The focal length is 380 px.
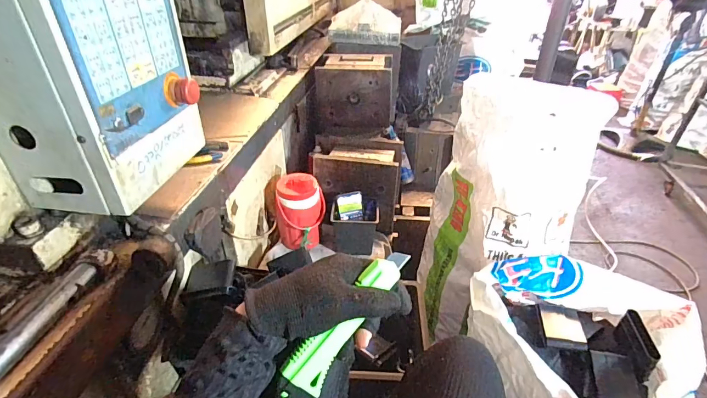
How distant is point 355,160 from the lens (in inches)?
45.36

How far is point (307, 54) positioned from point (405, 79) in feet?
1.348

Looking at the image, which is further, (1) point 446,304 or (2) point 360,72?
(2) point 360,72

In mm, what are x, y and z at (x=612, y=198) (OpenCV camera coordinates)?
(1481, -1, 2137)

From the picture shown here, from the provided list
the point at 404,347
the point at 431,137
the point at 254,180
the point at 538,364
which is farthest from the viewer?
the point at 431,137

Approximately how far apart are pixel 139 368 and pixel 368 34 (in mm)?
1312

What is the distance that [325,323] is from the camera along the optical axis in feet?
0.993

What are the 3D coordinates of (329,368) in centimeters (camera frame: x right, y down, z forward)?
(-2.0, 14.8, 33.2)

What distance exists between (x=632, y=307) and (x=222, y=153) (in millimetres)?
885

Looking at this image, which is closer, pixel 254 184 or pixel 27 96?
pixel 27 96

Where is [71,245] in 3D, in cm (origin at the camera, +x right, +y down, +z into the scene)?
(-39.8, 6.7, 55.9)

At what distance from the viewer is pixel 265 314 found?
30.0cm

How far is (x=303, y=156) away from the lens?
1.419 m

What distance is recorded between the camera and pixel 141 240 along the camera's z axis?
2.002 ft

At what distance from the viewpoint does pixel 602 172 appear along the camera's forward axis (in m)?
2.339

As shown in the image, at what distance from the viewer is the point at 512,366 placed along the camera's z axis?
0.611 m

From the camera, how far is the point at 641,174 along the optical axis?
2.283 metres

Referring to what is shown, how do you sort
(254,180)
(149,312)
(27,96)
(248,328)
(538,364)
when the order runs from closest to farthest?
(248,328)
(27,96)
(538,364)
(149,312)
(254,180)

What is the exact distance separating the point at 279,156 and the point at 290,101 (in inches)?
7.32

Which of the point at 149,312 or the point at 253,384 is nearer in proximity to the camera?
the point at 253,384

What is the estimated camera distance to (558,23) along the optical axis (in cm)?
137.5

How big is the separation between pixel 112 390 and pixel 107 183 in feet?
1.292

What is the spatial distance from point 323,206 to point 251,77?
491mm
